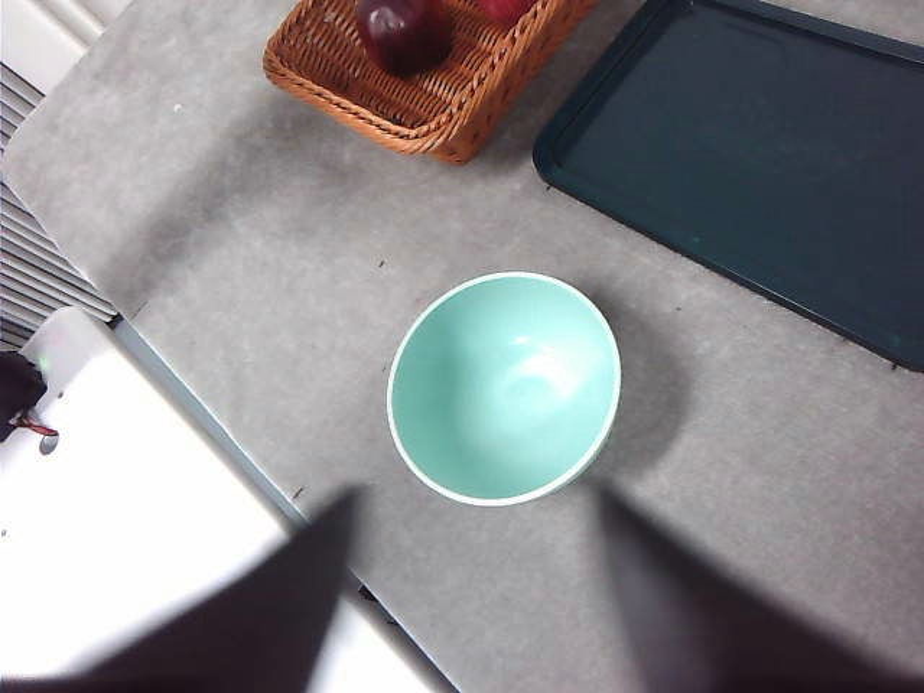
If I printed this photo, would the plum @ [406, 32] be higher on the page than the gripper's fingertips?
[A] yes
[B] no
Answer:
[A]
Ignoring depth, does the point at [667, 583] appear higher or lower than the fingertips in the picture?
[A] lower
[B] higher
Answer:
[A]
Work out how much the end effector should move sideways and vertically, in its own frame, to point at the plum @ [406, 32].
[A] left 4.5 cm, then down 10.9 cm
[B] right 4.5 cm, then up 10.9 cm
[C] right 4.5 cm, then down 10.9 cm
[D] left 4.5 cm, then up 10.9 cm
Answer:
[D]
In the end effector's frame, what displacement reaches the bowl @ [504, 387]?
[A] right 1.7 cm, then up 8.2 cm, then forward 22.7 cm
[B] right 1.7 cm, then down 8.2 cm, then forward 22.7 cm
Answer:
[B]
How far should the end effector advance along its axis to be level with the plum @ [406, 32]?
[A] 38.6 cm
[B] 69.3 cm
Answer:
[A]
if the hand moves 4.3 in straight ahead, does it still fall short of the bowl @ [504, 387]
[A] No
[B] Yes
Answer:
[B]
